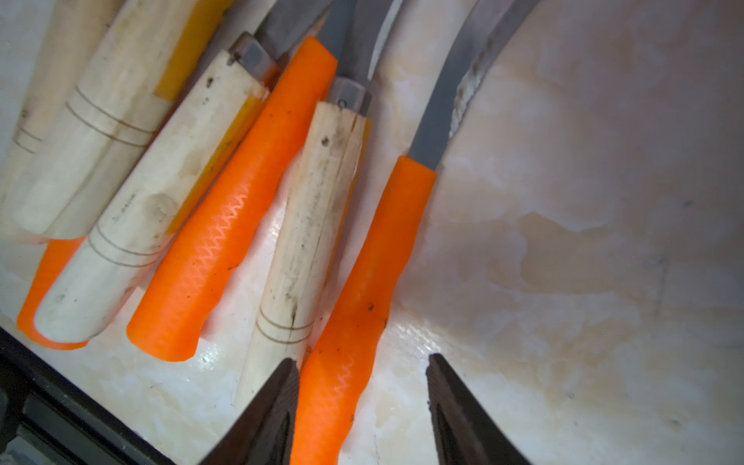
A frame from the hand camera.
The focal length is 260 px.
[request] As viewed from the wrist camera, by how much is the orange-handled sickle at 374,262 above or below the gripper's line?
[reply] Up 3.1 cm
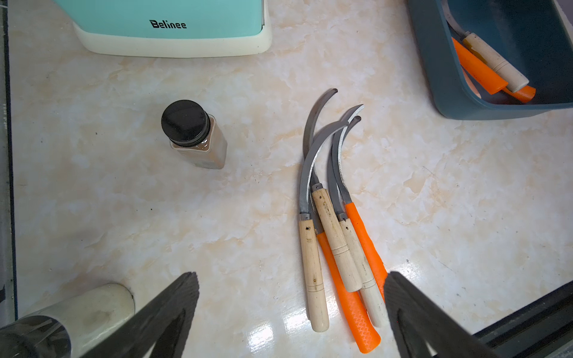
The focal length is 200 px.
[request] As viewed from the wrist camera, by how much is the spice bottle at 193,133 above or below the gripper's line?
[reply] Up 3.1 cm
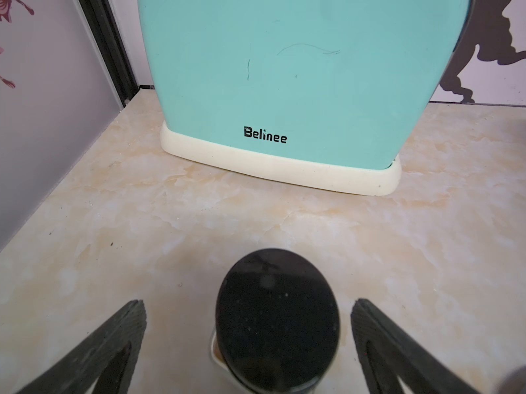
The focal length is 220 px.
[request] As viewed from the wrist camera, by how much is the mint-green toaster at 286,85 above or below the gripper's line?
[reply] Up 7.8 cm
